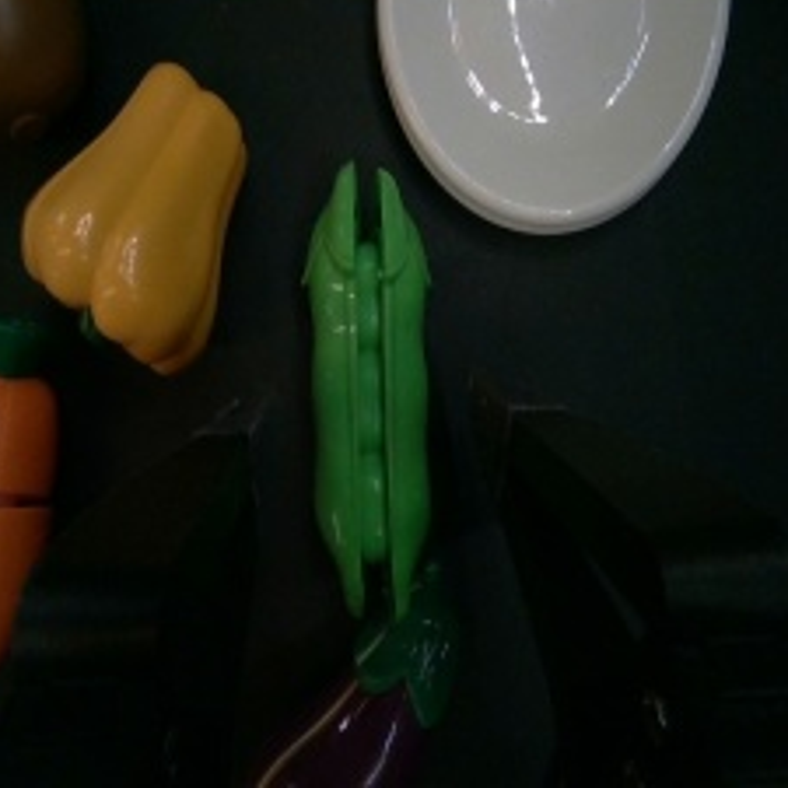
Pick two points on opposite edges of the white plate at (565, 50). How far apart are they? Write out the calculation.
True size: about 10.6 cm
Edge pixels: (383, 63), (719, 63)
Apparent size = 719 - 383 = 336 px
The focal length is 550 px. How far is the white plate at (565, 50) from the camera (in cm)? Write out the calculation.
Depth = focal length * true size / apparent size = 550 * 10.6 / 336 = 17.4 cm
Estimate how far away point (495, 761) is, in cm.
17.4
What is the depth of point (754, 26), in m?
0.182
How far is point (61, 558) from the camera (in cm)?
7.5
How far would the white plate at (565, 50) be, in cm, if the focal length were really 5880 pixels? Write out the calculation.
Depth = focal length * true size / apparent size = 5880 * 10.6 / 336 = 185.5 cm
